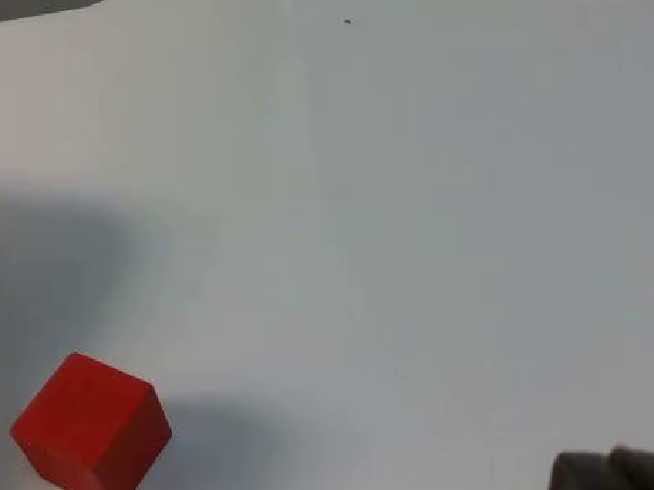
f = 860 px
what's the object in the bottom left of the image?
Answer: a red cube
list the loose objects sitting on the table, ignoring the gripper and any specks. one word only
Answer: cube
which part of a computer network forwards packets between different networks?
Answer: a router
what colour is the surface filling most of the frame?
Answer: white or light grey
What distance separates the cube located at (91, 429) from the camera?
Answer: 38.5 centimetres.
